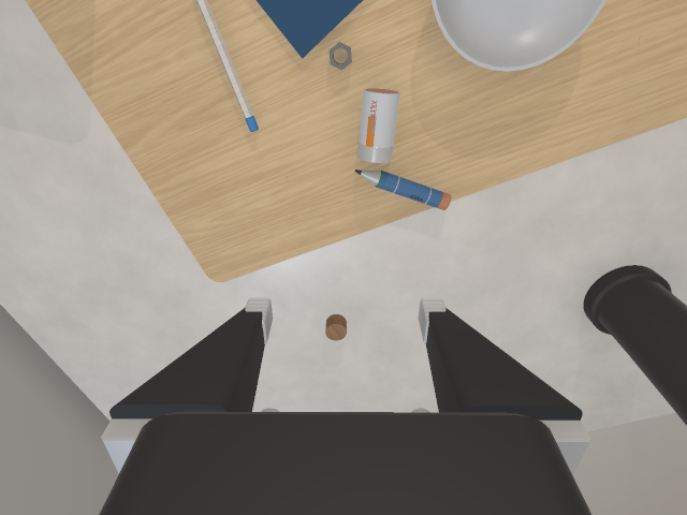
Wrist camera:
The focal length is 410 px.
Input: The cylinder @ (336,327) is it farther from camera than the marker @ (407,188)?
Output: Yes.
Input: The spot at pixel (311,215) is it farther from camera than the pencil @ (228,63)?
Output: Yes.
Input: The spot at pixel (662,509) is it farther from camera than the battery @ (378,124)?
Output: Yes.
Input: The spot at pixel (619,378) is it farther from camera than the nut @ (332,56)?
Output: Yes.
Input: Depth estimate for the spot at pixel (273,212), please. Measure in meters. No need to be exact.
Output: 0.44 meters.
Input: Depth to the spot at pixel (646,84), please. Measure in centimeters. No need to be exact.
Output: 38 centimeters.
